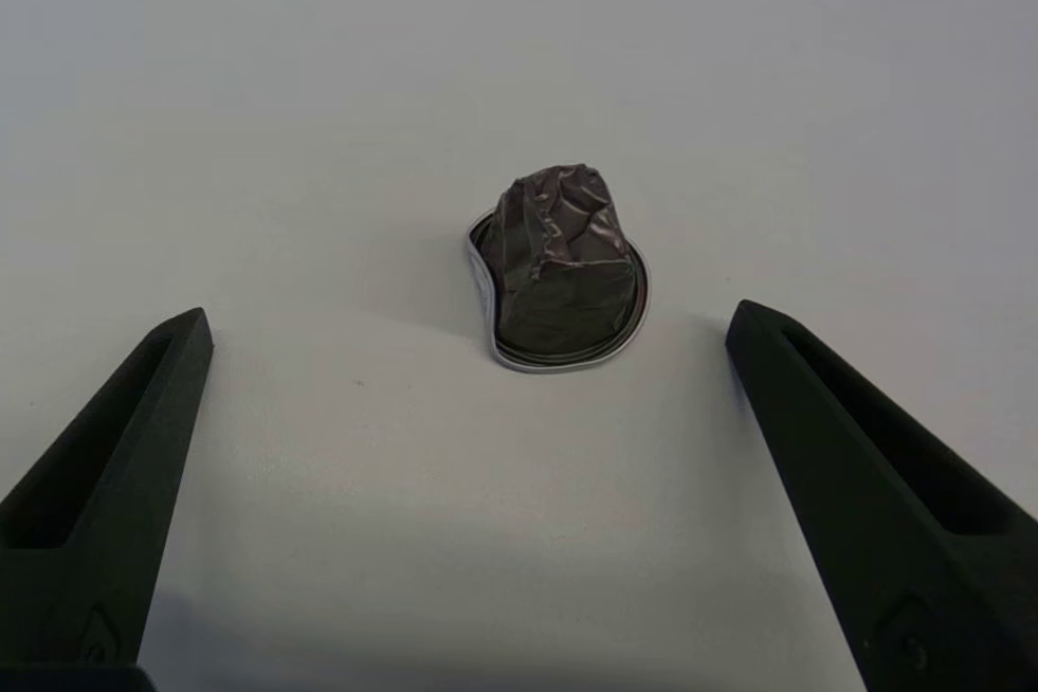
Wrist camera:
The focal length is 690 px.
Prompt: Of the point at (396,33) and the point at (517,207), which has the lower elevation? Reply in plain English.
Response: It's the point at (396,33).

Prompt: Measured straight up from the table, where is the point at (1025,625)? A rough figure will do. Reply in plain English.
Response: It's 2 inches up.

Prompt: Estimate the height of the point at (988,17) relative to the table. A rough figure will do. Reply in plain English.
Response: Its height is 0 inches.

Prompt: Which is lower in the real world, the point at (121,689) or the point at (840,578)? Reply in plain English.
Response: It's the point at (840,578).

